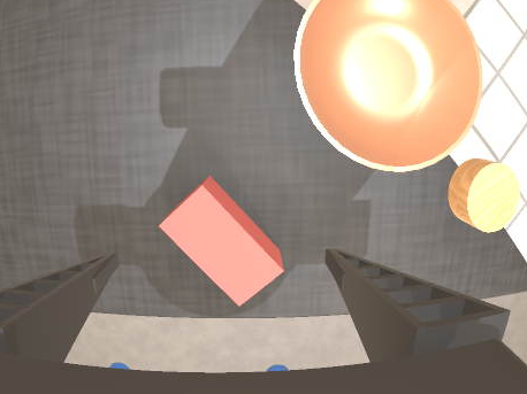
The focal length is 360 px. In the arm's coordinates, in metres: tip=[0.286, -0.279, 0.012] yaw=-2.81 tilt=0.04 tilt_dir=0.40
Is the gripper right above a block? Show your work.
Block: at (223, 241)
Where the gripper would land: (225, 234)
Offset right in the picture ≈ -0.001 m
Offset up in the picture ≈ -0.005 m
Picture right, in the arm's axes = (cos(yaw), sin(yaw)) = (cos(-2.81), sin(-2.81)) = (-0.946, -0.326)
Picture up, in the arm's axes = (-sin(yaw), cos(yaw)) = (0.326, -0.946)
Move = offset right × picture right + offset up × picture up = -0.001 × (-0.946, -0.326) + (-0.005) × (0.326, -0.946) = (-0.001, 0.005) m
Goal = tip + move = (0.286, -0.279) + (-0.001, 0.005) = (0.285, -0.274) m
Distance to move = √((-0.001)² + 0.005²) = 0.005 m
Lined up (within 0.02 m)? 0.005 < 0.02, so yes
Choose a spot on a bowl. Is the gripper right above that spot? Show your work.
Bowl: at (388, 70)
Where the gripper would land: (225, 234)
Offset right in the picture ≈ 0.106 m
Offset up in the picture ≈ 0.096 m
Picture right, in the arm's axes = (cos(yaw), sin(yaw)) = (cos(-2.81), sin(-2.81)) = (-0.946, -0.326)
Picture up, in the arm's axes = (-sin(yaw), cos(yaw)) = (0.326, -0.946)
Move = offset right × picture right + offset up × picture up = 0.106 × (-0.946, -0.326) + 0.096 × (0.326, -0.946) = (-0.069, -0.125) m
Goal = tip + move = (0.286, -0.279) + (-0.069, -0.125) = (0.217, -0.404) m
Distance to move = √((-0.069)² + (-0.125)²) = 0.143 m
Lined up (within 0.02 m)? 0.143 ≥ 0.02, so no
